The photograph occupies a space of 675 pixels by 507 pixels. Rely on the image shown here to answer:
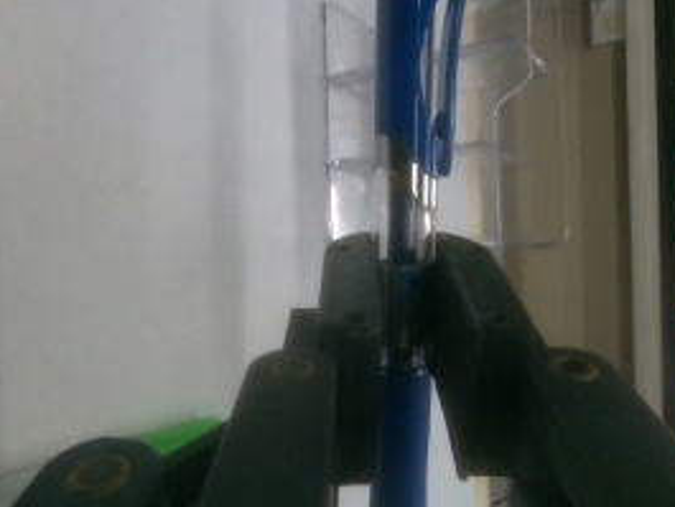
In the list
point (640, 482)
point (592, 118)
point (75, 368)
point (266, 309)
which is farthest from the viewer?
point (592, 118)

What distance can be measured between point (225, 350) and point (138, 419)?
0.139 feet

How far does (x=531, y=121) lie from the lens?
1588 mm

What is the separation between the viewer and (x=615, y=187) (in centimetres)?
146.7

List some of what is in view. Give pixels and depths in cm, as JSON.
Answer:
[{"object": "blue pen", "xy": [406, 115], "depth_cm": 8.3}]

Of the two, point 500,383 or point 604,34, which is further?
point 604,34

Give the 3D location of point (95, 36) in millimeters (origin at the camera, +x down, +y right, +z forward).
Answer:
(-66, -74, 169)

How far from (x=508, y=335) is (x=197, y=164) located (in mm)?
157

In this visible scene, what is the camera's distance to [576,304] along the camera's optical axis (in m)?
1.539

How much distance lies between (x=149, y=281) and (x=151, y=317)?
1.2 centimetres

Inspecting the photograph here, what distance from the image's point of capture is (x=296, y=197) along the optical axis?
251 millimetres

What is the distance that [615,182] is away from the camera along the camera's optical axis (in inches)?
57.75

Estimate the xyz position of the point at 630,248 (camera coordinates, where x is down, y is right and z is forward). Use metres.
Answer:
(-0.014, 0.782, 1.451)

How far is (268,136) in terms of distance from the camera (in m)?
0.236

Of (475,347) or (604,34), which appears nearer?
(475,347)

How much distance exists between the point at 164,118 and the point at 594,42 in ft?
5.003

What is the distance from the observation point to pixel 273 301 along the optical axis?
0.778 ft

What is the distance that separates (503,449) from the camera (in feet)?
0.241
